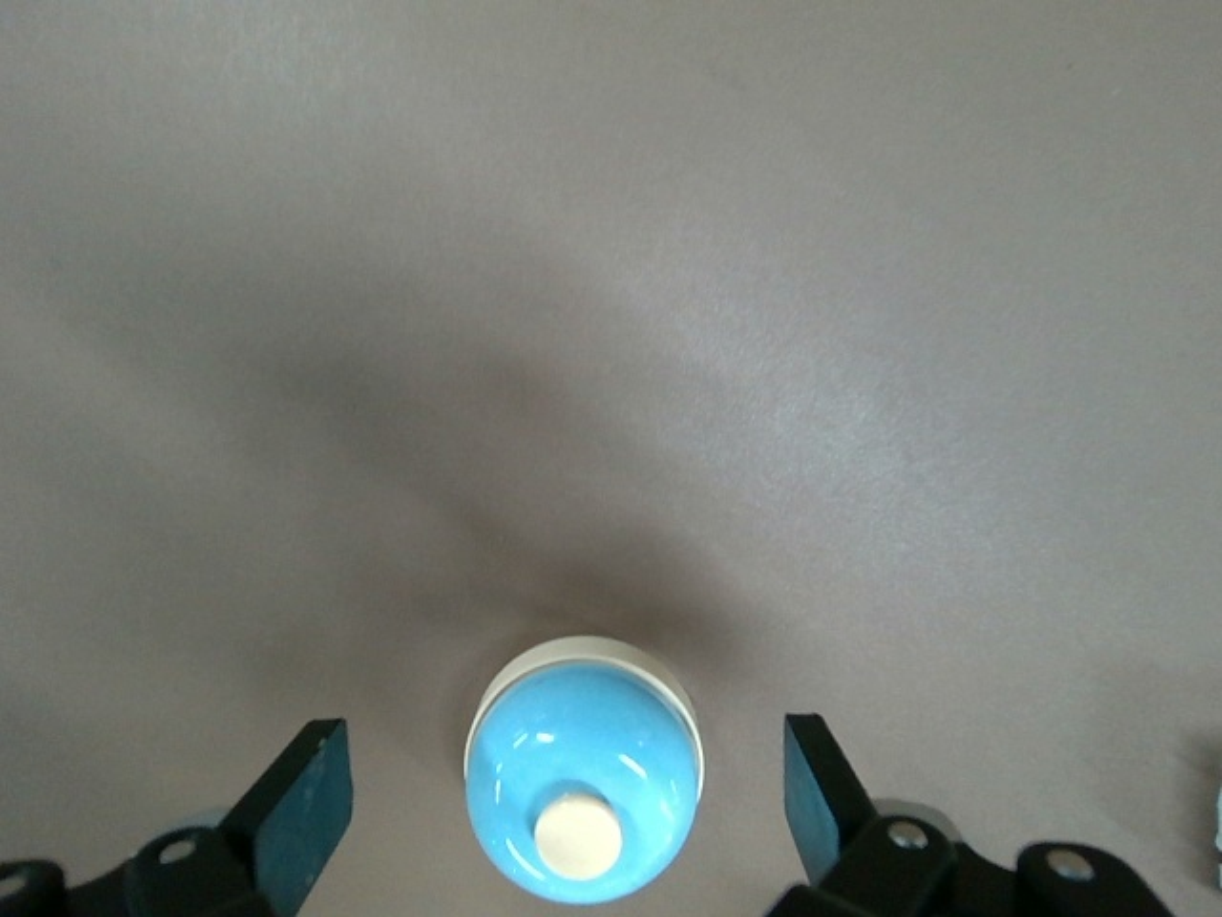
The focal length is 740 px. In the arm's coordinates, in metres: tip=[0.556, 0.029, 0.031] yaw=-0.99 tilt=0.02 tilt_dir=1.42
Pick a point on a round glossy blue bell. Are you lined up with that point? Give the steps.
Round glossy blue bell: at (583, 744)
Going straight down, the gripper lands at: (568, 719)
Gap right in the image ≈ 0.004 m
Gap up in the image ≈ -0.005 m
Image right, in the arm's axes = (cos(yaw), sin(yaw)) = (cos(-0.99), sin(-0.99)) = (0.549, -0.836)
Image up, in the arm's axes = (-sin(yaw), cos(yaw)) = (0.836, 0.549)
Move = gap right × image right + gap up × image up = 0.004 × (0.549, -0.836) + (-0.005) × (0.836, 0.549) = (-0.002, -0.006) m
Goal = tip + move = (0.556, 0.029) + (-0.002, -0.006) = (0.554, 0.023) m
Length of the move = √((-0.002)² + (-0.006)²) = 0.006 m
Lined up (within 0.02 m)? 0.006 < 0.02, so yes
